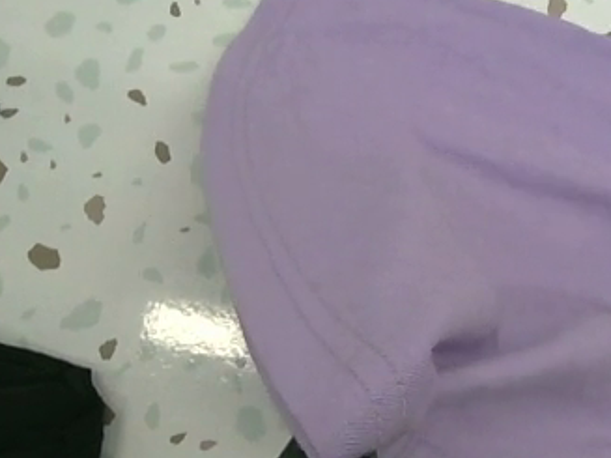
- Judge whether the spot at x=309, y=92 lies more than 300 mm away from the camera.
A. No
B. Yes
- B
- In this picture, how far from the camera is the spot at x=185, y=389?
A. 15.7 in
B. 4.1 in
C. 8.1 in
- A
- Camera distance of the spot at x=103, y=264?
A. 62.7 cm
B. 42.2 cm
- B
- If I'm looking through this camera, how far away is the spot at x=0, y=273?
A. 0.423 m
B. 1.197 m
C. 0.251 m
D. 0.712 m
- A
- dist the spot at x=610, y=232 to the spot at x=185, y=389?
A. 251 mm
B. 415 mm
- A
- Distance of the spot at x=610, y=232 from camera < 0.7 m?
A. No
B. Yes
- B
